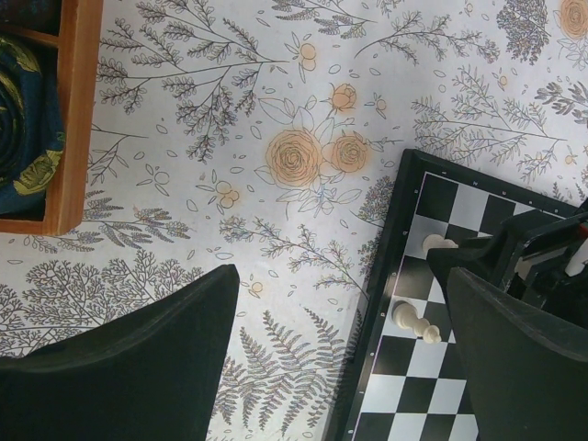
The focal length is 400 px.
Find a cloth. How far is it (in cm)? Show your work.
Pixel: (11, 132)
Edges: (11, 39), (11, 211)
Span in the image = 211 - 39 = 172 px
Physical span ~ 7.1 cm
Distance from the camera = focal length * physical span / span in the image = 400 * 7.1 / 172 = 16.5 cm
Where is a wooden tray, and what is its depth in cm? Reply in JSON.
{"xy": [76, 41], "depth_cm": 17.6}
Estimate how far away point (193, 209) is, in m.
0.251
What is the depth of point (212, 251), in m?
0.259
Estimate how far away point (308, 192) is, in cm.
27.8
